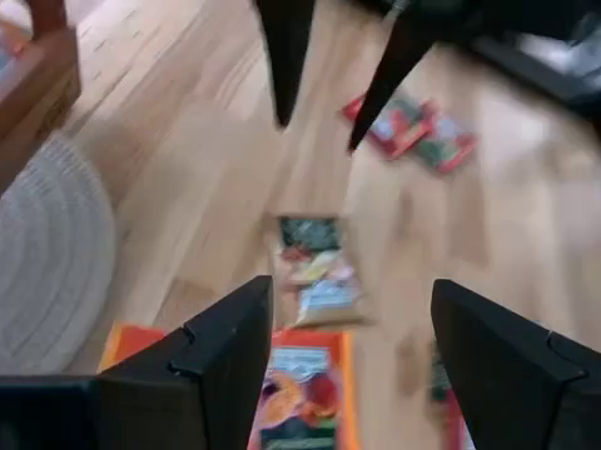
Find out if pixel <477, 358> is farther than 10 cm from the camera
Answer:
no
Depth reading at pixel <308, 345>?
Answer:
23.0 cm
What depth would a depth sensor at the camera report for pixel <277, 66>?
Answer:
20.8 cm
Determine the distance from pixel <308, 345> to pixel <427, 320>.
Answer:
9.2 cm
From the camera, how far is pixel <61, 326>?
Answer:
19.1 cm
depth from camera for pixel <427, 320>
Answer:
27.2 cm
